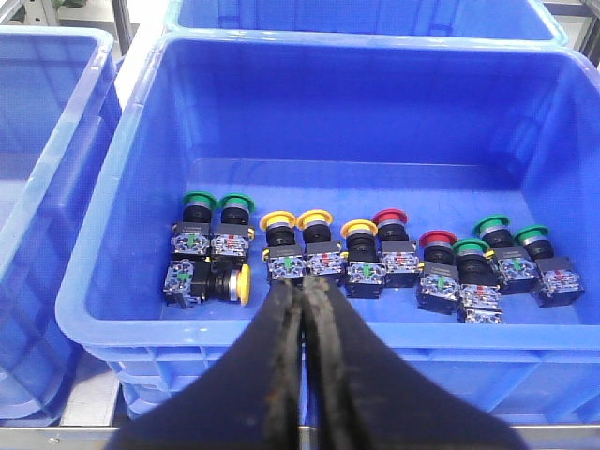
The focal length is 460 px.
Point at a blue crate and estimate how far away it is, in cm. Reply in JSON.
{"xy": [44, 55], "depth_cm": 46.0}
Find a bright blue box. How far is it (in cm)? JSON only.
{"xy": [484, 19], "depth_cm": 65.6}
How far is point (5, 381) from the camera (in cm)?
30.4
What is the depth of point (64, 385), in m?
0.36
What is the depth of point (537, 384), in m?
0.32
